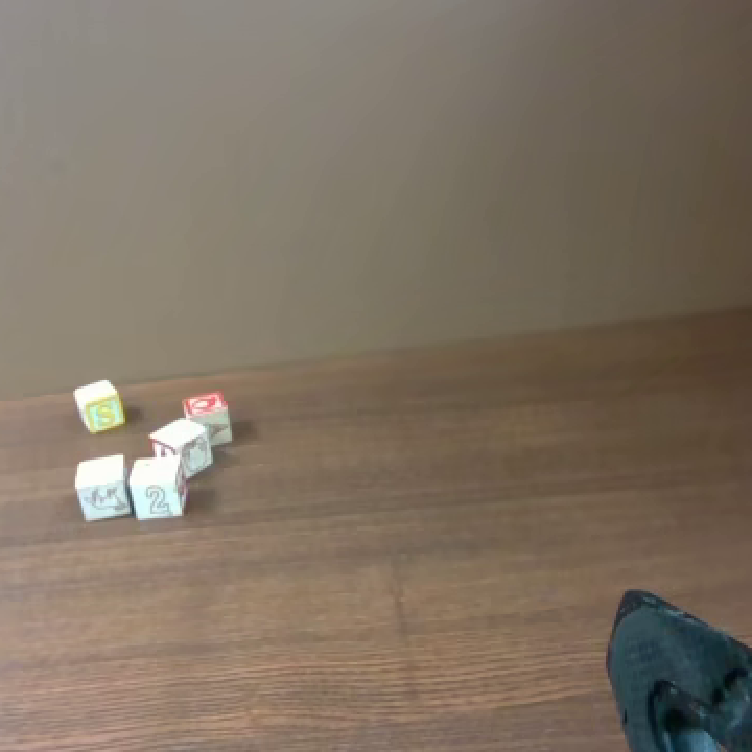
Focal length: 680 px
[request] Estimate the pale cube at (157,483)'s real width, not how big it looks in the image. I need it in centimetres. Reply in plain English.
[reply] The pale cube at (157,483): about 3.5 centimetres.
